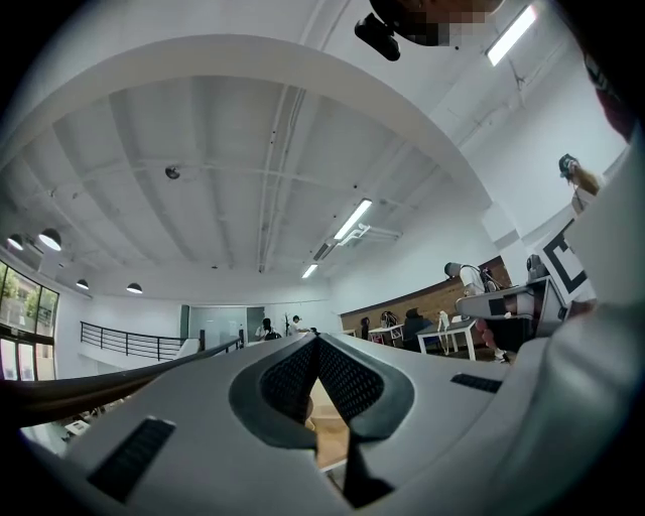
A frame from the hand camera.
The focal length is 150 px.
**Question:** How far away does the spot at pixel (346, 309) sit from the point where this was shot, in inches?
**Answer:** Close to 206.9 inches.

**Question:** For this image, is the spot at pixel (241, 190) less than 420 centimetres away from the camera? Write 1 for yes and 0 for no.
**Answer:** 1

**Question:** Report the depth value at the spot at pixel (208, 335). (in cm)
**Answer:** It's 477.7 centimetres away.

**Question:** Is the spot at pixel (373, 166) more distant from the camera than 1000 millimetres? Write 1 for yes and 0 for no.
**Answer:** 1

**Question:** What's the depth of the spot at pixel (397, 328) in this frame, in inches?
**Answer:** Looks like 125.6 inches.

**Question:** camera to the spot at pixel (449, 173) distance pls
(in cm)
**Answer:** It's roughly 97.2 centimetres from the lens.

